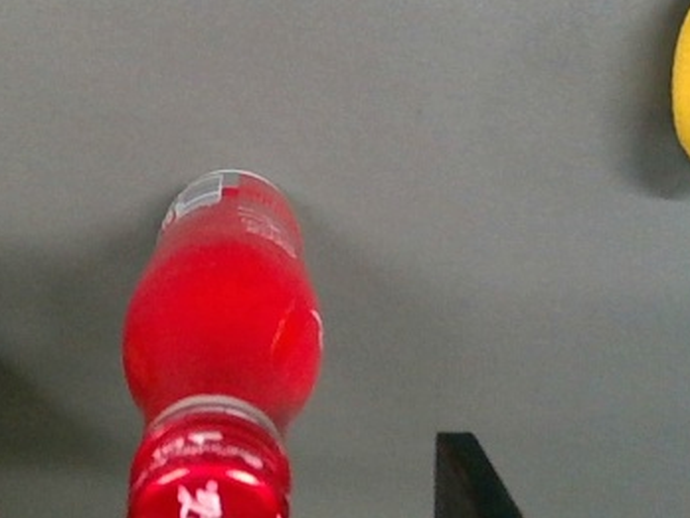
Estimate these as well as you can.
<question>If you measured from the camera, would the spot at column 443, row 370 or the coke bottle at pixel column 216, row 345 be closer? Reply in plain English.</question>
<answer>The coke bottle at pixel column 216, row 345 is closest.</answer>
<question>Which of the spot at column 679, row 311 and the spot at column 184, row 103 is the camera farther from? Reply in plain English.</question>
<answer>The spot at column 679, row 311 is further away.</answer>
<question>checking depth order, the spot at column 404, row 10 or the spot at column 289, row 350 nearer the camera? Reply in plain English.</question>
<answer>Should be the spot at column 289, row 350.</answer>
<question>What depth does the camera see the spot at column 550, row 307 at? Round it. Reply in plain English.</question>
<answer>Around 13 in.</answer>
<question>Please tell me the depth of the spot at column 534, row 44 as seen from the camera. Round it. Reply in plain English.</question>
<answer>I'd say 12 in.</answer>
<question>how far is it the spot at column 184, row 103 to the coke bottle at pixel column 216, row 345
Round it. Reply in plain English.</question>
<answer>My estimate is 6 in.</answer>
